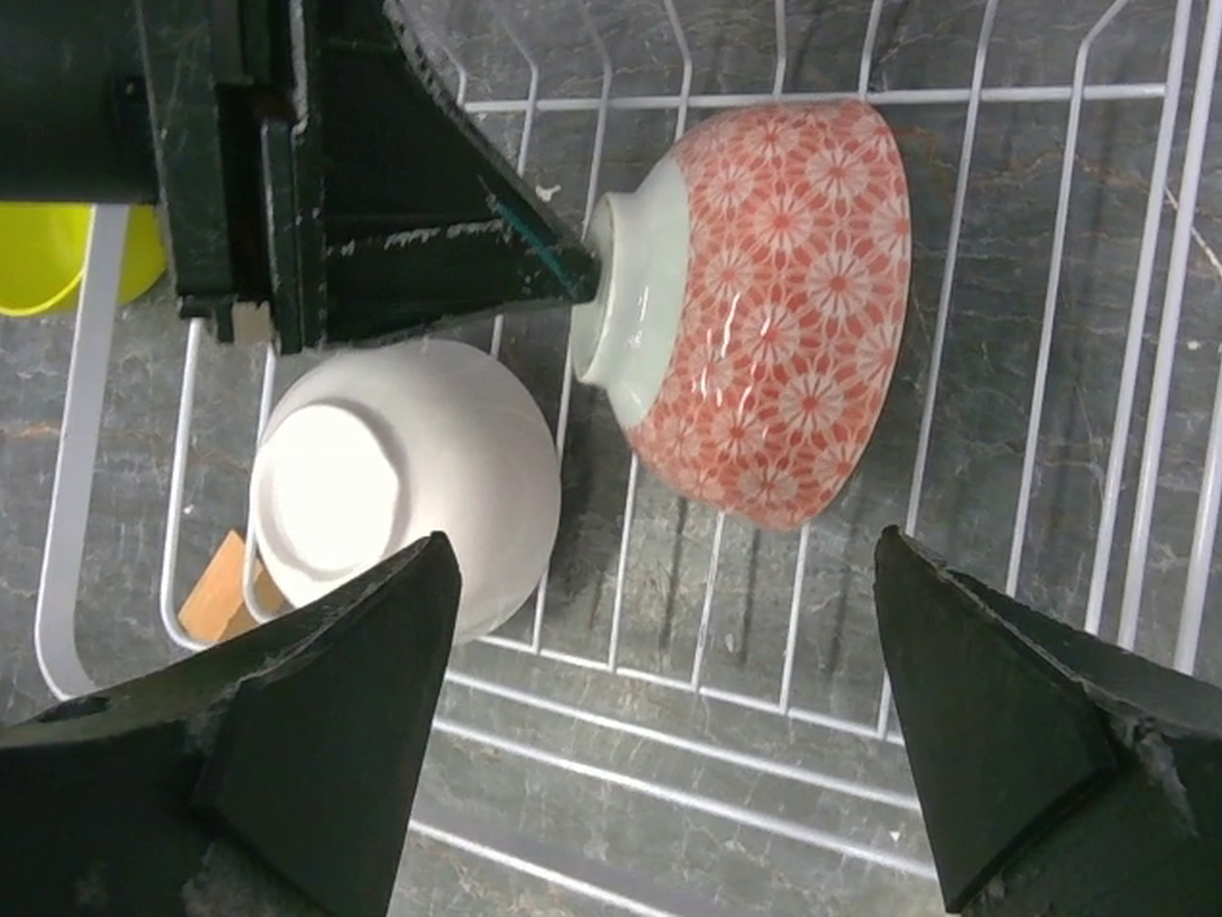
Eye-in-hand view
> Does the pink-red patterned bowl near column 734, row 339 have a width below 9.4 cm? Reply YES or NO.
YES.
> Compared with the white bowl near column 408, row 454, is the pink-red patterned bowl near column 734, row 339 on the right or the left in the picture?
right
